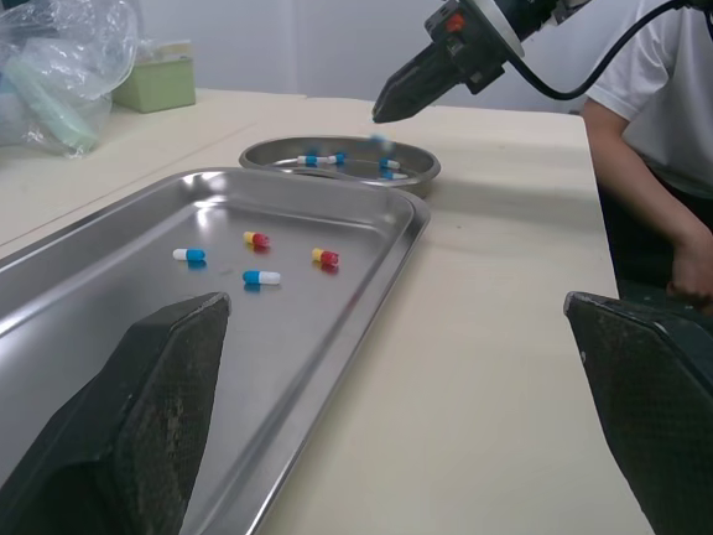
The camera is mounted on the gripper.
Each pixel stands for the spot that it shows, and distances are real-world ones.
1. The point at (62, 187) from the point at (381, 332), distance?
0.338 meters
2. I want to know how far the point at (628, 450) is from the camera.
0.080 meters
3. How far away does the point at (62, 187) sit from the point where this was shot?
0.422 meters
4. Which would the camera see as farther away: the point at (301, 519) or the point at (381, 332)?
the point at (381, 332)
5. How far is the point at (164, 316) from me, looking through this camera?
0.077 meters
6. Which of the point at (168, 387) and the point at (89, 165) is at the front, depth-wise?
the point at (168, 387)
